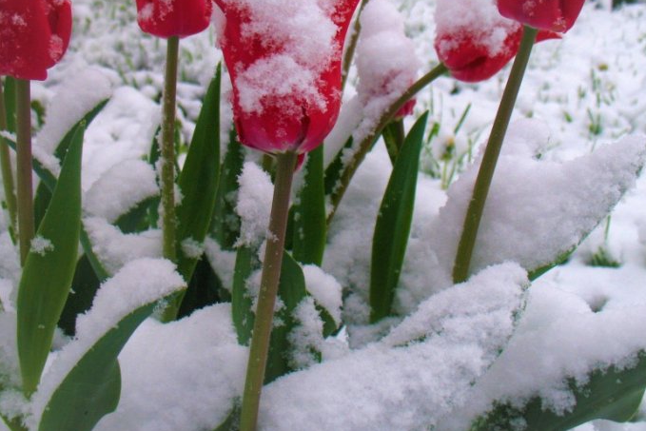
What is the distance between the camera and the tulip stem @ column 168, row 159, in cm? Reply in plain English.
The tulip stem @ column 168, row 159 has a depth from the camera of 39.4 cm.
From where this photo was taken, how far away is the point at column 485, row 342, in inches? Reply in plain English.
The point at column 485, row 342 is at a depth of 13.2 in.
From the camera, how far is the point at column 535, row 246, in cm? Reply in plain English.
The distance between the lens and the point at column 535, row 246 is 40.0 cm.
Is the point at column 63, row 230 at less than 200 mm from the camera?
nope
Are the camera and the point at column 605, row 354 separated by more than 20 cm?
yep
